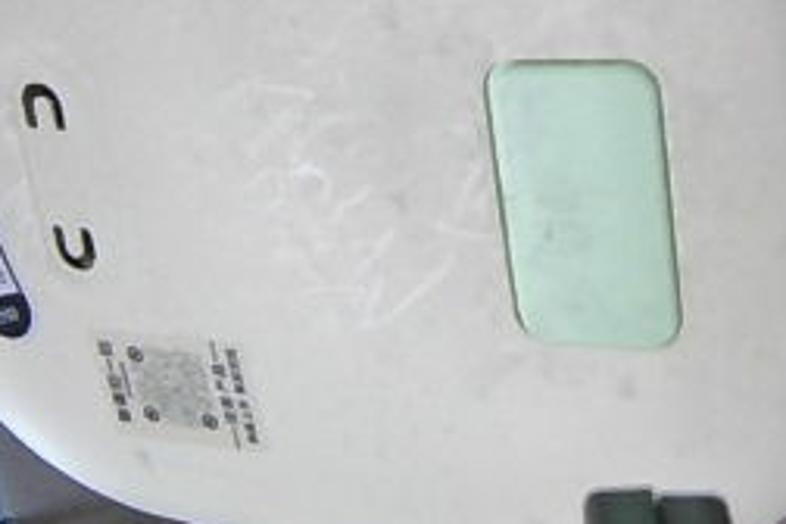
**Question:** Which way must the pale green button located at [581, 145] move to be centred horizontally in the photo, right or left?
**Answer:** Left

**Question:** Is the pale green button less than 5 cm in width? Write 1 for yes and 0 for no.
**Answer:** 1

